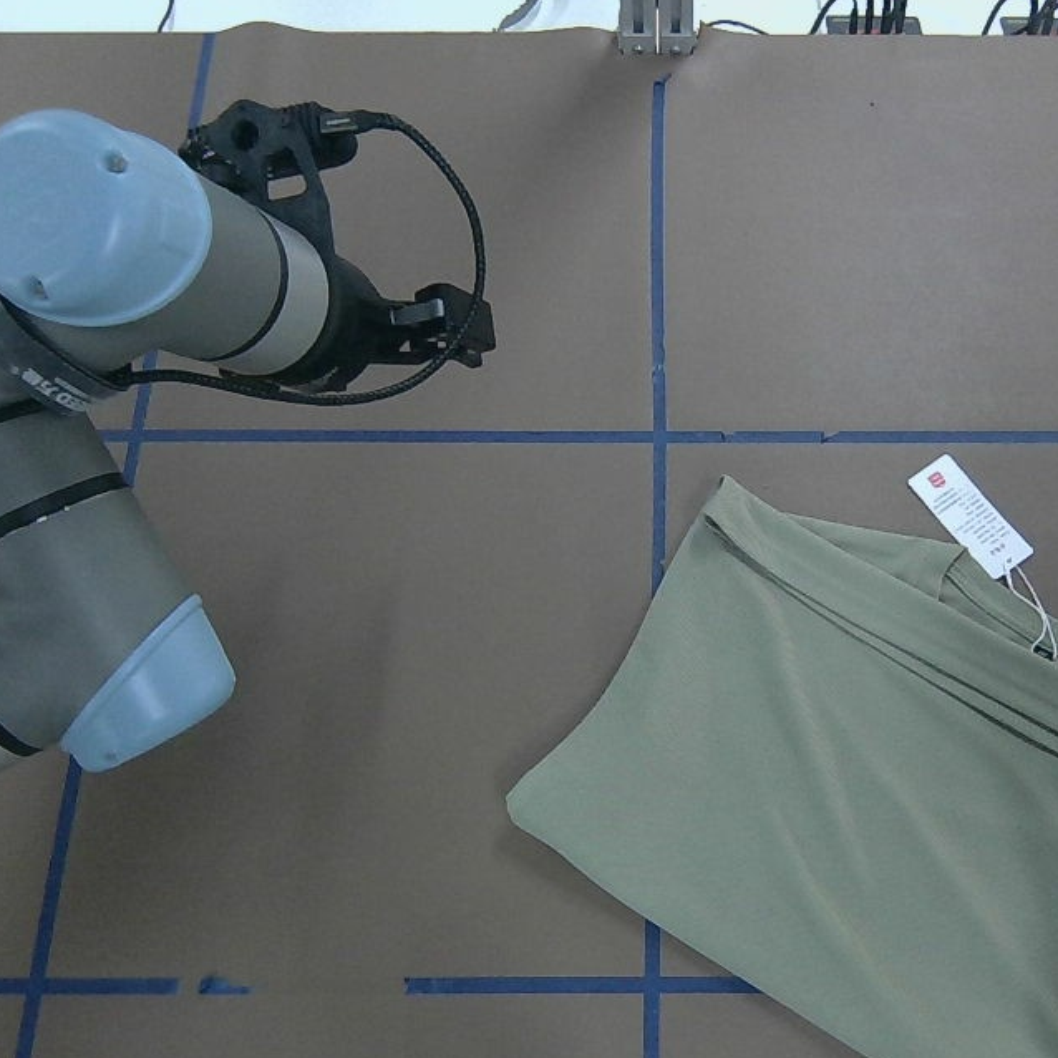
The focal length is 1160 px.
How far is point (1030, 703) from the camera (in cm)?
81.4
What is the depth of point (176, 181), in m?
0.44
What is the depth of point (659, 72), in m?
1.02
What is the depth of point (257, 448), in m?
0.89
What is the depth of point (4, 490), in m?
0.47
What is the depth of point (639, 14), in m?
0.99
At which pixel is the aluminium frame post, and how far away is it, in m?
(655, 17), 0.994 m
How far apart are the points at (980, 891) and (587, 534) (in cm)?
37.3
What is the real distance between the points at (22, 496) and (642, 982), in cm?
48.2
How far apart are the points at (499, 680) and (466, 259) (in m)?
0.36
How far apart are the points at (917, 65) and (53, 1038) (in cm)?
100.9
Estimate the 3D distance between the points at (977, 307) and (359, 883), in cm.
64.4
